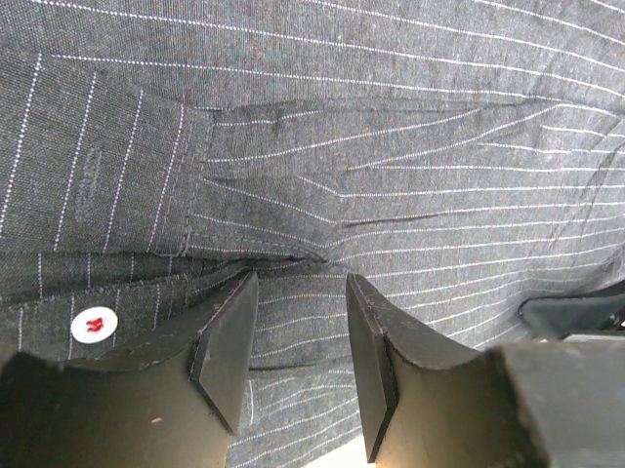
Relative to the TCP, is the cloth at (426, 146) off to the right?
Yes
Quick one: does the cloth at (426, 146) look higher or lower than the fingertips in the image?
The cloth at (426, 146) is higher in the image.
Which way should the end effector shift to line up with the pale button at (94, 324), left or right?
Confirmed: left.
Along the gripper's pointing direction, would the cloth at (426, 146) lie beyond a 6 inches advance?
No
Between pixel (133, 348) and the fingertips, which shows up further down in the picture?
In the picture, pixel (133, 348) appears further down.
